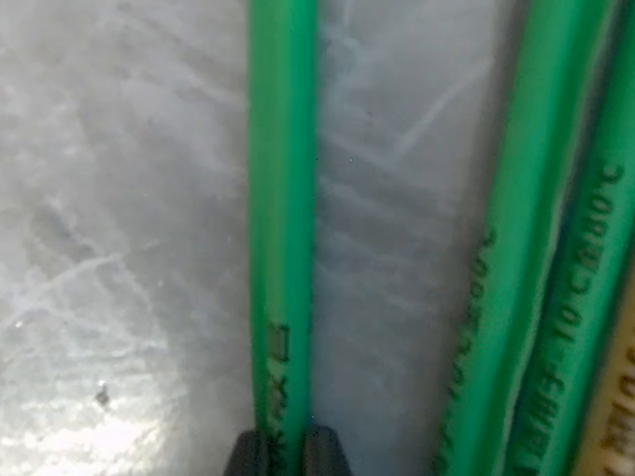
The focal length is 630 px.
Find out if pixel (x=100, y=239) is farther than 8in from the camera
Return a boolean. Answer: False
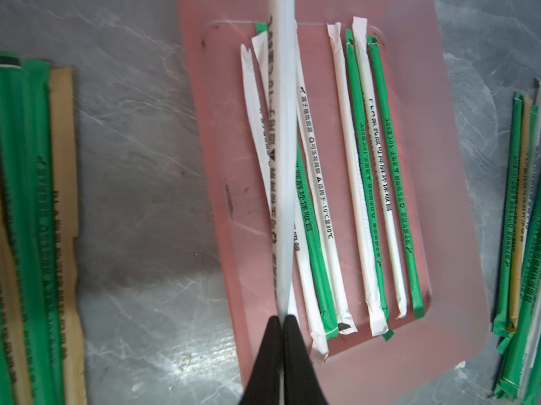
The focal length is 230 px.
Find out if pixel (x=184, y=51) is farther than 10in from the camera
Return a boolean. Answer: False
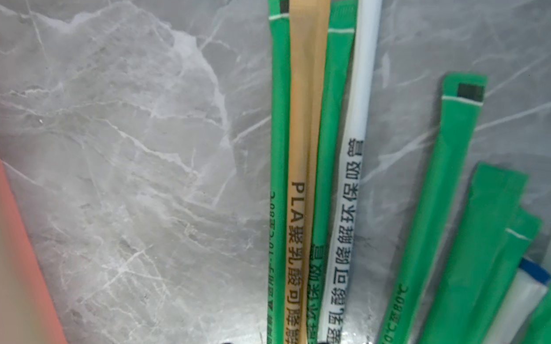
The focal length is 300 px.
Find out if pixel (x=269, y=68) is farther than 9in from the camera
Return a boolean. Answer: False
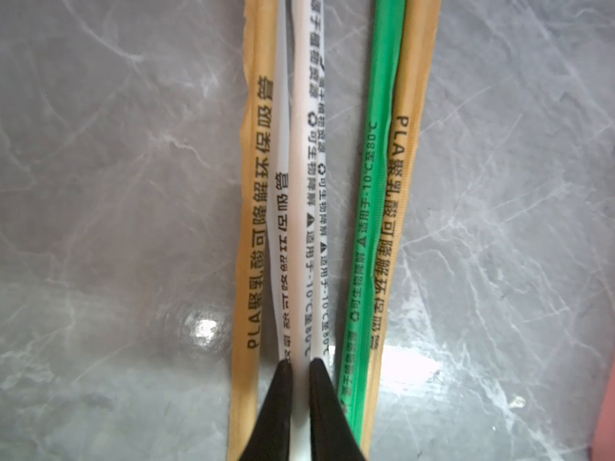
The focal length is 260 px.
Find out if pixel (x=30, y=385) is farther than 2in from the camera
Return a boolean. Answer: True
